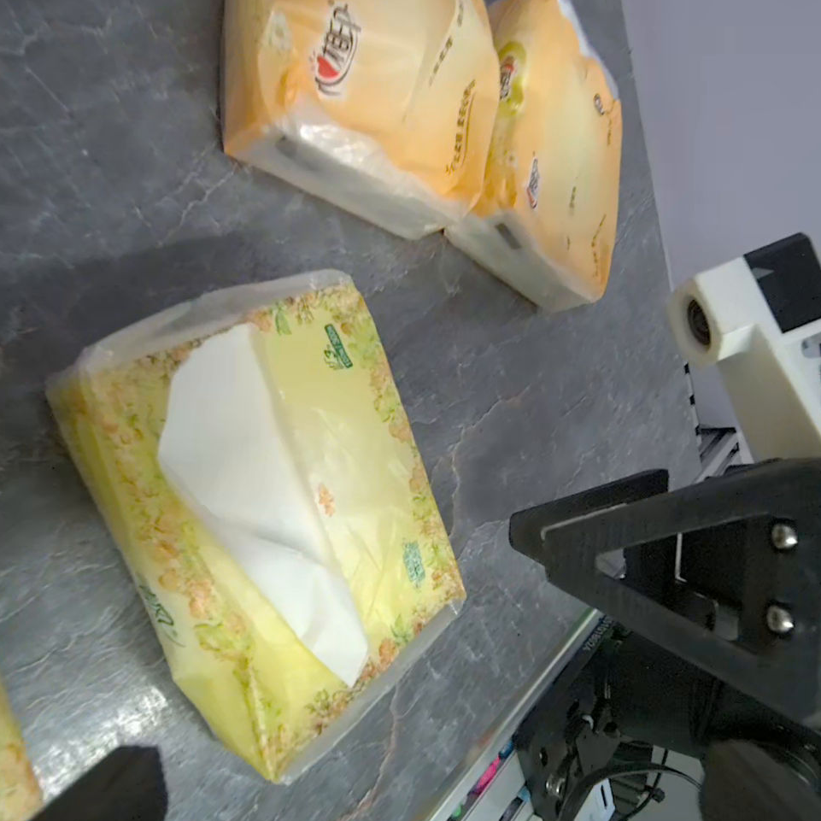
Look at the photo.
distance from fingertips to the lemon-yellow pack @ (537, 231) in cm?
Close to 23.9 cm.
